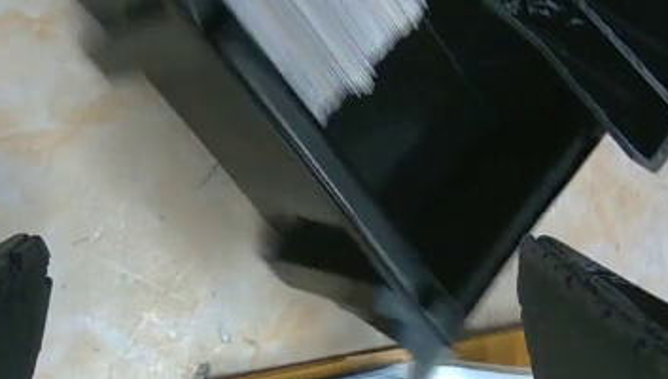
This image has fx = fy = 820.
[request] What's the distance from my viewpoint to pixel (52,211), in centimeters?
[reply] about 23.4 centimetres
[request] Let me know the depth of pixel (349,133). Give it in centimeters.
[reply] about 28.5 centimetres
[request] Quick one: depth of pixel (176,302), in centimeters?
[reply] about 25.8 centimetres
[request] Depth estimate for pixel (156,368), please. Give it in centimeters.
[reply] about 25.5 centimetres
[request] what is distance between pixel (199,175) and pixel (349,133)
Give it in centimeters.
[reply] about 5.6 centimetres
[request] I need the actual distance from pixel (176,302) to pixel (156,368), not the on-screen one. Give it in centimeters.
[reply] about 2.1 centimetres
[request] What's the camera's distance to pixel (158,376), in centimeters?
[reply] about 25.5 centimetres
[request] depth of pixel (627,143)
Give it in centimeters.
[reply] about 23.6 centimetres
